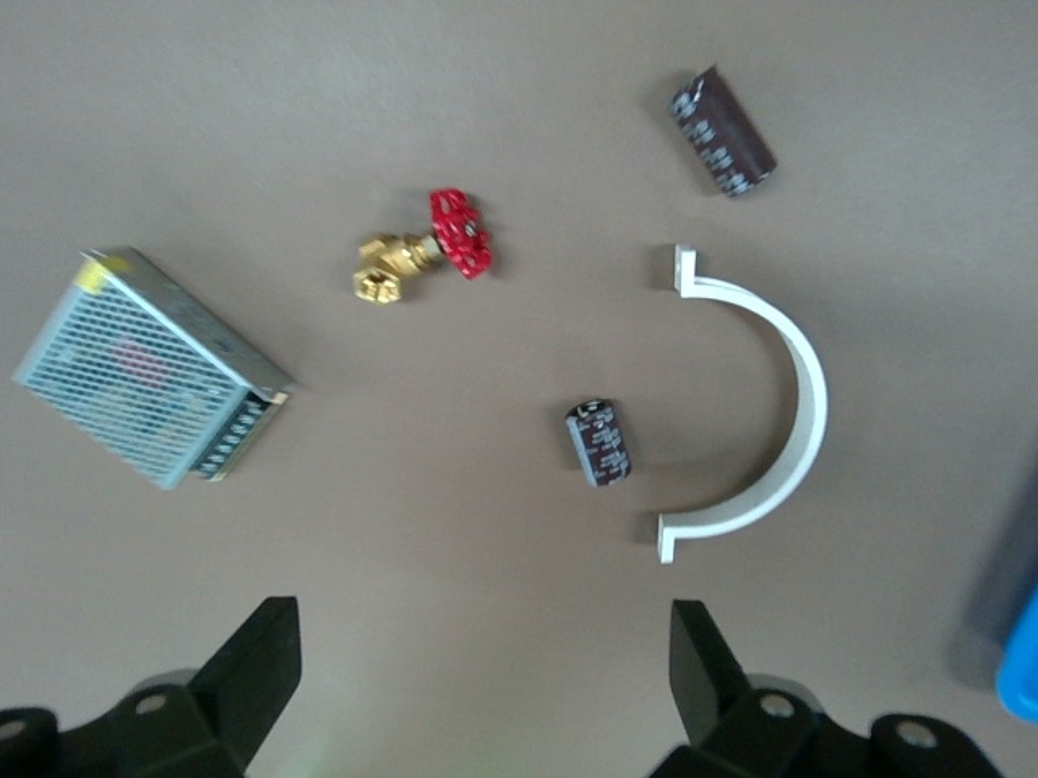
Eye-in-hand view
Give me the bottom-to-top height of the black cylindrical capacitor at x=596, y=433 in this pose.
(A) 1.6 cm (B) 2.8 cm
(B)
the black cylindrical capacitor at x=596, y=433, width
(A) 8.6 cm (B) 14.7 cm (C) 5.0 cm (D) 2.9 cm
(D)
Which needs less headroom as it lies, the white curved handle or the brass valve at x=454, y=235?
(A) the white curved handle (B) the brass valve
(A)
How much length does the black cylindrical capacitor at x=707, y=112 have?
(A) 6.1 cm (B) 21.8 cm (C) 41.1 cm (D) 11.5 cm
(A)
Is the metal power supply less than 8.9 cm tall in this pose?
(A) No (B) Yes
(B)
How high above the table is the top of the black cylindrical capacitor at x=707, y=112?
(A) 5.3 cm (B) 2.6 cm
(B)
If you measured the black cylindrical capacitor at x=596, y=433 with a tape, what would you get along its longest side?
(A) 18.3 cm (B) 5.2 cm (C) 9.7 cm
(B)
